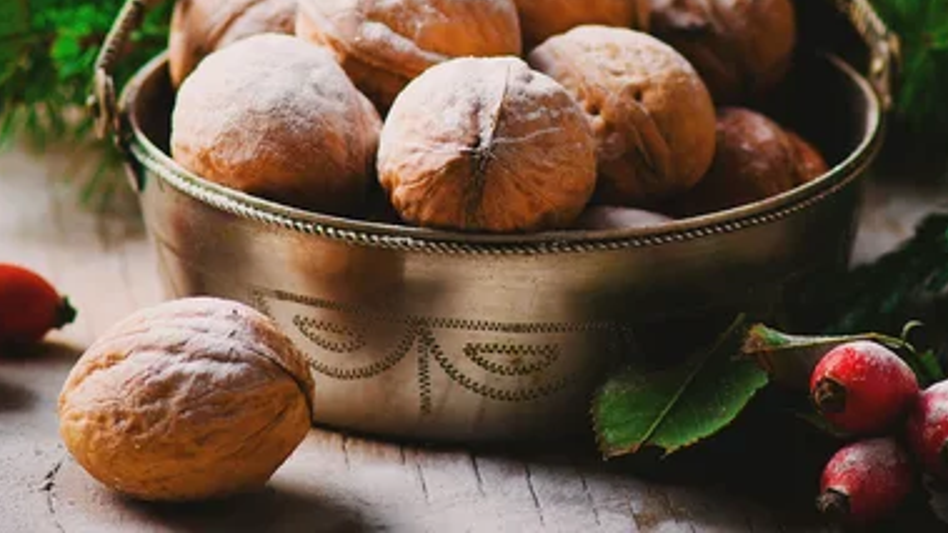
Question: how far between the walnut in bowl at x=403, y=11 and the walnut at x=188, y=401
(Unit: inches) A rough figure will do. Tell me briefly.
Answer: Roughly 3 in.

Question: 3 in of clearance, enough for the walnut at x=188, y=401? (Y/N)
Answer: Y

